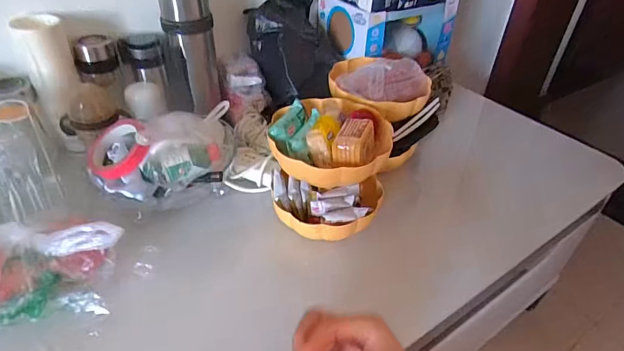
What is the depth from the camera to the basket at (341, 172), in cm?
58.6
